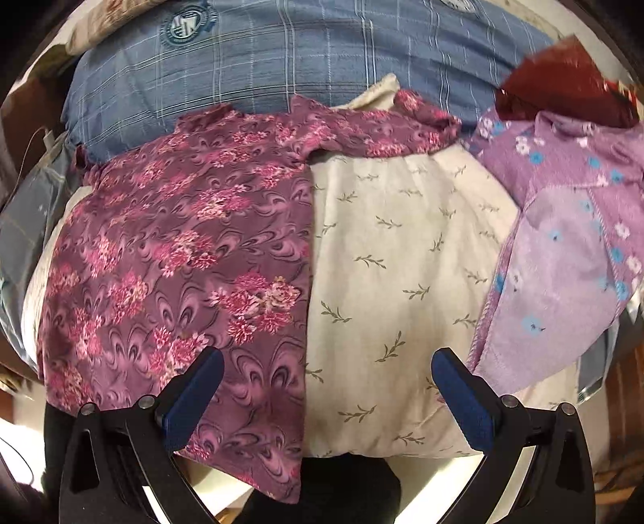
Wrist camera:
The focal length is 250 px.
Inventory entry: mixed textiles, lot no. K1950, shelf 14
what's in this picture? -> A two-fingered black gripper with blue pads is over a pile of fabrics, including a maroon floral piece, a cream leaf-print one, a blue checked one and a purple flowered one.
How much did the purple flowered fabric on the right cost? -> I can't tell its price from a photo.
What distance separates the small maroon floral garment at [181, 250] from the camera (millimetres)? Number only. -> 206
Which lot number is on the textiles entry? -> Lot no. K1950
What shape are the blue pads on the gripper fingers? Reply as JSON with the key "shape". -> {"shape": "rectangular"}
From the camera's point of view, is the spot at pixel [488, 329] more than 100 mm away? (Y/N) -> Y
